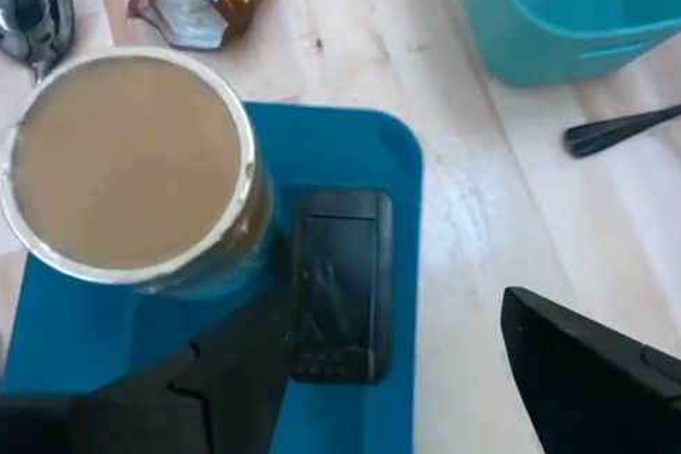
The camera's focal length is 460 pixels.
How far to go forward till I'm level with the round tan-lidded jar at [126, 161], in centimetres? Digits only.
0.9
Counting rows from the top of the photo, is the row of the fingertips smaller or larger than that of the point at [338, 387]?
smaller
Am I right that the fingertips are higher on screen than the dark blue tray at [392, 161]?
no
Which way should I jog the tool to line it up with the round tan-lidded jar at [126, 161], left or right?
left
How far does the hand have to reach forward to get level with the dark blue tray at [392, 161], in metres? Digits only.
0.076
